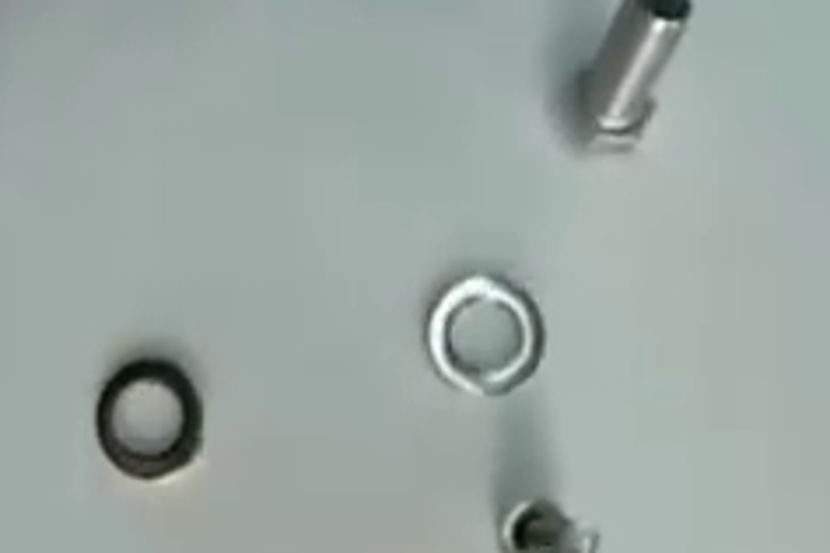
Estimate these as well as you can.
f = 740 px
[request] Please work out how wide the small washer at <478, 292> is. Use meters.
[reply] 0.033 meters.
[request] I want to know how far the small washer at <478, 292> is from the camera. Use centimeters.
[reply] 22.3 centimeters.
